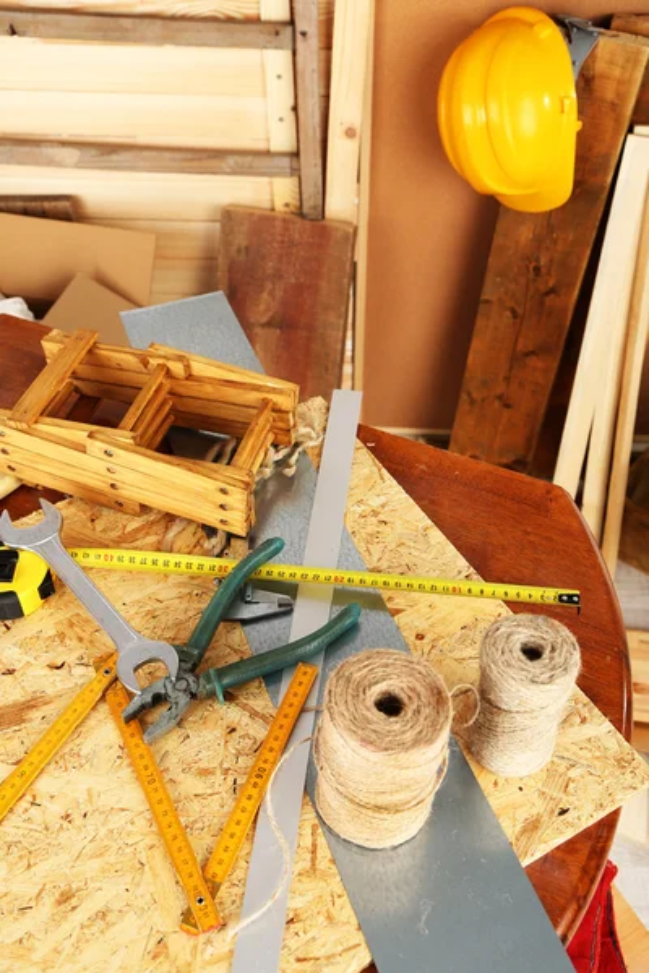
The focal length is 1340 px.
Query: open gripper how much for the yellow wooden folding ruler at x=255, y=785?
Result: 1.6cm
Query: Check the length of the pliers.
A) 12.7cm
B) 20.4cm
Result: B)
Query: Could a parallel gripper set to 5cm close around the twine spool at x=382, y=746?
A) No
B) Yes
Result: A)
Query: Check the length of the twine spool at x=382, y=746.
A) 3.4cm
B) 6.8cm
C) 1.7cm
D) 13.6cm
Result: D)
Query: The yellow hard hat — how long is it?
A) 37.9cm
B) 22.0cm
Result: B)
